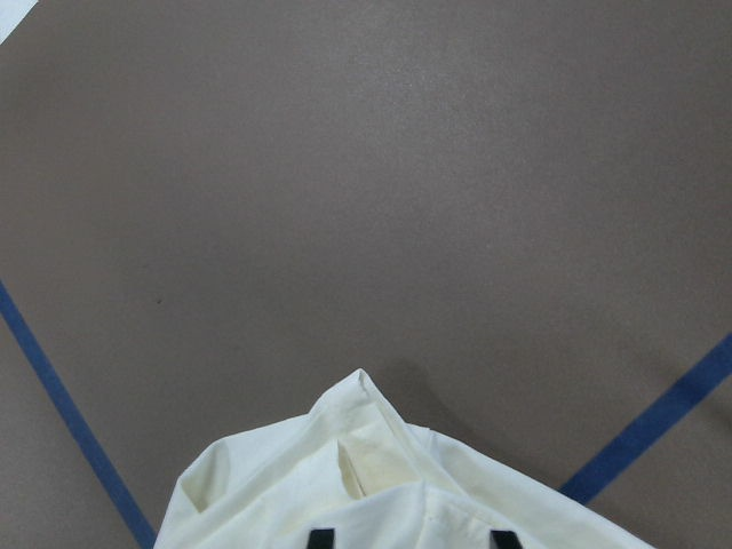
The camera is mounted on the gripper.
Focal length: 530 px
Input: Guess how far point (585, 260) is from the lens.
Output: around 21.0cm
Input: Which is further into the scene, point (386, 463) or point (86, 320)?
Output: point (86, 320)
Input: How far back from the lens is point (435, 87)?
Output: around 24.2cm
Input: distance from camera to point (405, 52)?
Output: around 24.9cm
Input: how far between point (386, 463) and point (405, 52)
Output: around 18.3cm
Input: Range to point (682, 477)?
Output: around 18.6cm
